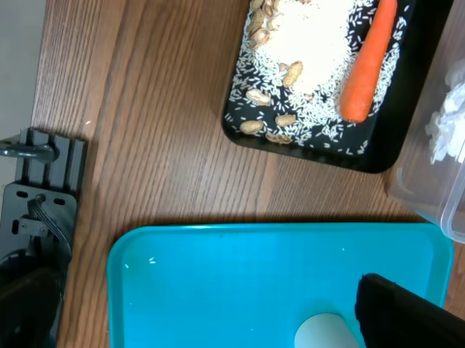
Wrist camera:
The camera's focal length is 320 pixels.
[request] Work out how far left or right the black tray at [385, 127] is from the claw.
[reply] 19.0cm right.
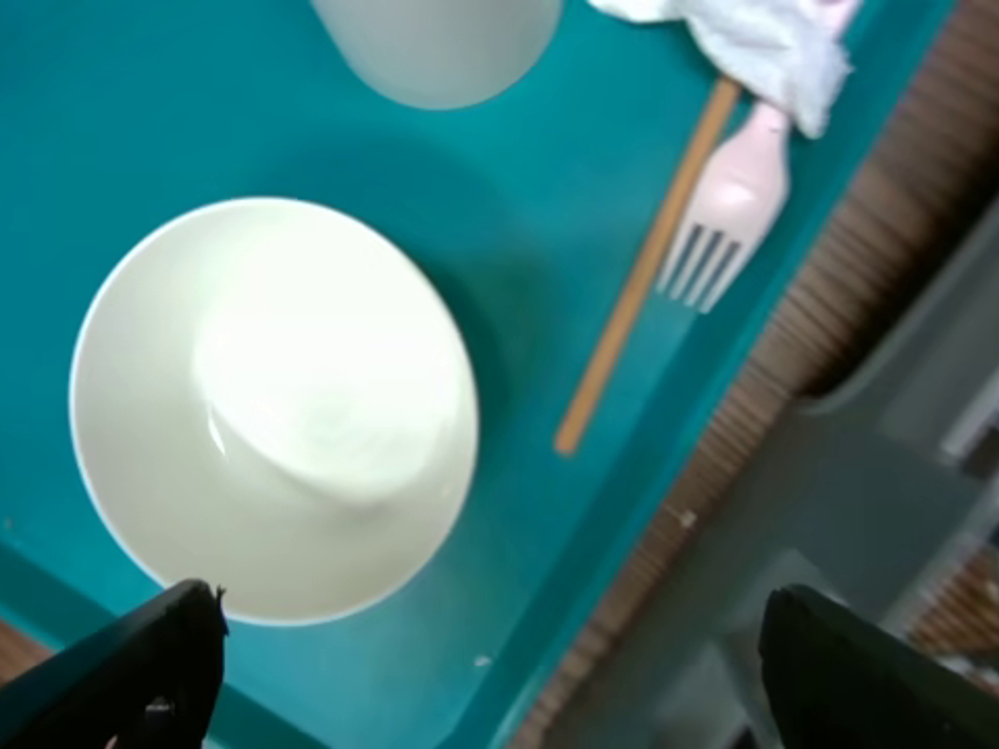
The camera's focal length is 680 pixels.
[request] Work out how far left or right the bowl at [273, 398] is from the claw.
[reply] 7.7cm left.
